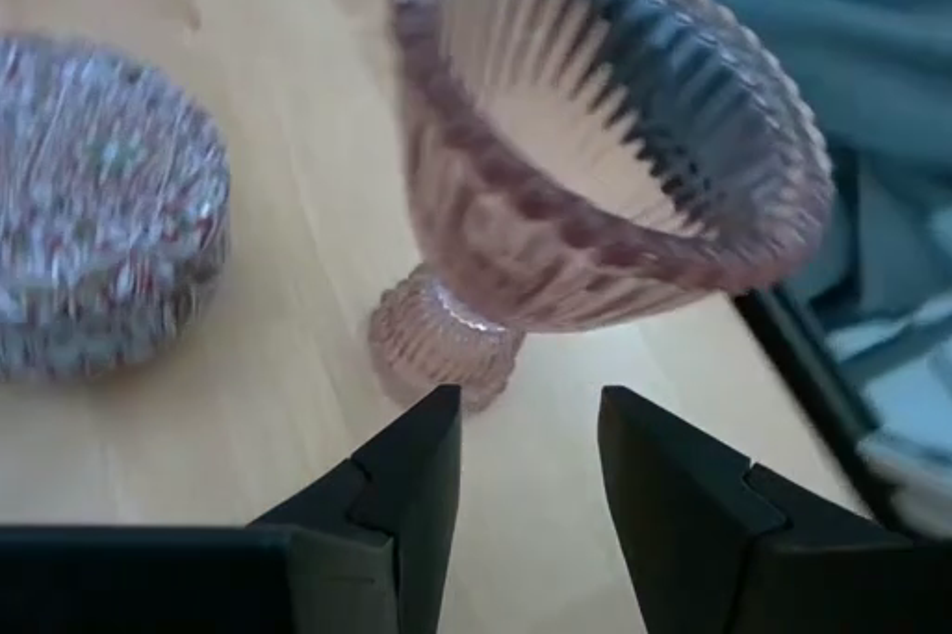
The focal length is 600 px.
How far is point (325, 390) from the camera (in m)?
0.138
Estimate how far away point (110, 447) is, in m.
0.116
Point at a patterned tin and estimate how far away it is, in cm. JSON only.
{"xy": [41, 201], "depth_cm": 9.5}
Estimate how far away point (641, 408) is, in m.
0.094
